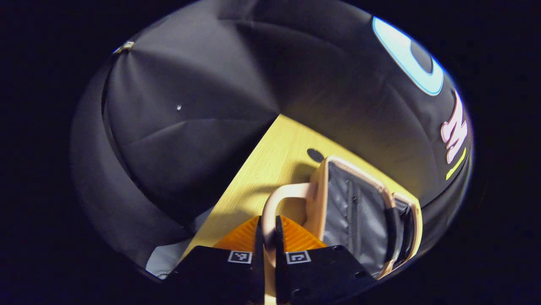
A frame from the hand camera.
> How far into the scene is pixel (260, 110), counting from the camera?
Around 36.8 cm.
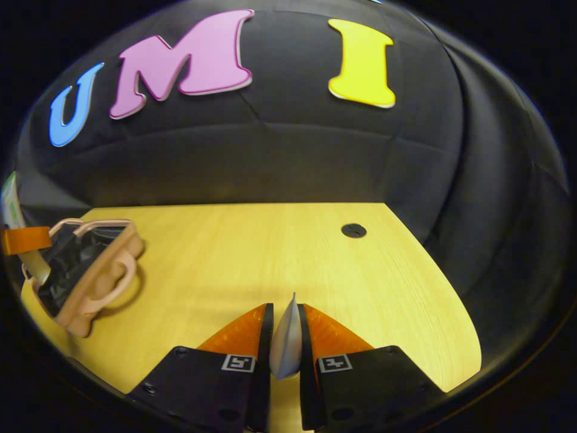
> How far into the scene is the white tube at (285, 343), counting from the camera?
Around 7.7 cm.
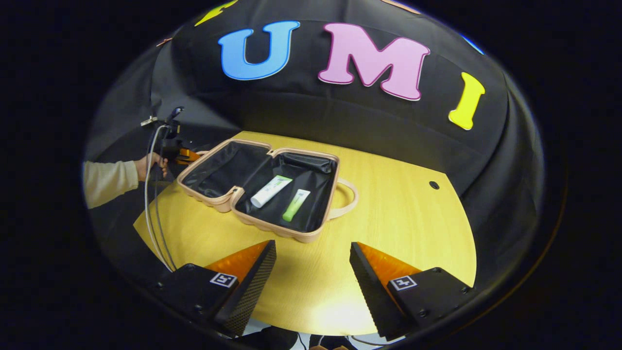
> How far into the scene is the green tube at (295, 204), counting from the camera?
Around 40.3 cm.
